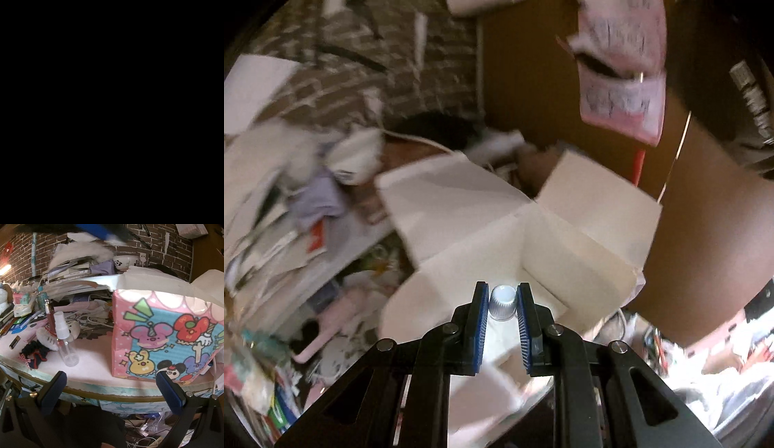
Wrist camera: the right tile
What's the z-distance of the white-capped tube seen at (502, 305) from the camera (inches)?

about 4.0 inches

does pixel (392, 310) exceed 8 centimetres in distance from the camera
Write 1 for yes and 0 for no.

1

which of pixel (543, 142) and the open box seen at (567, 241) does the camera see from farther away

pixel (543, 142)

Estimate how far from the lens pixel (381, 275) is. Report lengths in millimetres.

about 325 millimetres

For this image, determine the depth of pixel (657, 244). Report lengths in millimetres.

about 421 millimetres

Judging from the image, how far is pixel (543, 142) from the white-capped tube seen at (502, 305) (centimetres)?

about 53.0 centimetres

